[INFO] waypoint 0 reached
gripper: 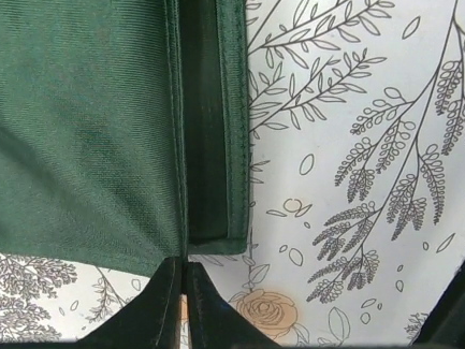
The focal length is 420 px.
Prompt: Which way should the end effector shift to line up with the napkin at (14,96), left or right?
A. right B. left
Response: B

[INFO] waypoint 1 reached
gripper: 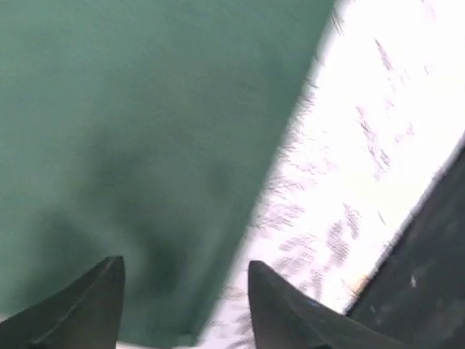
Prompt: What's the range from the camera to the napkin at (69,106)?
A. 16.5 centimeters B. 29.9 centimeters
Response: A

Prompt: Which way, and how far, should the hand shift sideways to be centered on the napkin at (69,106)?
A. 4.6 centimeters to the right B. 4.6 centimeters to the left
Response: B

